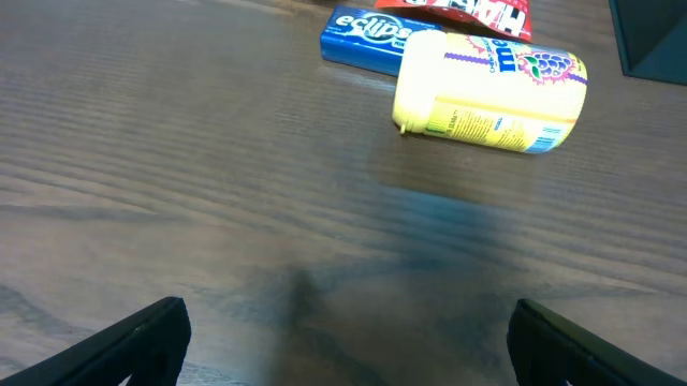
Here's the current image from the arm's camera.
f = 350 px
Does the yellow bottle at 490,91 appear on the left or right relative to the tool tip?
right

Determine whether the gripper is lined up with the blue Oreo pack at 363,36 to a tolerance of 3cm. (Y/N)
N

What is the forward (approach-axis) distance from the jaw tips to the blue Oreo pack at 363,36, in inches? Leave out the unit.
7.1

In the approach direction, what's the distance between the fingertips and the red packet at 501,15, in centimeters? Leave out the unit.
20.6

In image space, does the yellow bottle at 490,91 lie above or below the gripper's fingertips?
above

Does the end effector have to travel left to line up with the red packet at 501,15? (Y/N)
N

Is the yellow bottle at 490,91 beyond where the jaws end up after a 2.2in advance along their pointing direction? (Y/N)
Y

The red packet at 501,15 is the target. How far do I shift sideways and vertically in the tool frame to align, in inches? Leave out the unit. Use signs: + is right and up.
(4.3, 3.1)

